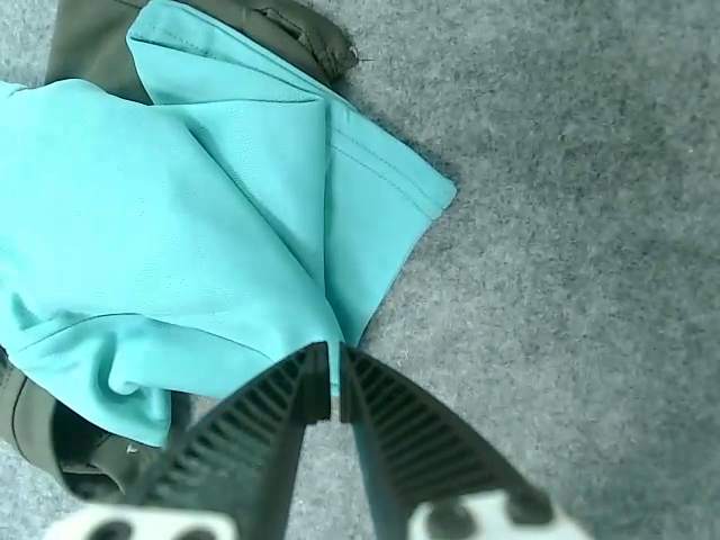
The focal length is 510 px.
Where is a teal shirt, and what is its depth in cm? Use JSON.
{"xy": [204, 233], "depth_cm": 18.1}
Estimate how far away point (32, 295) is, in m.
0.19
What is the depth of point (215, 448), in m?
0.10
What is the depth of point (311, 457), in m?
0.24
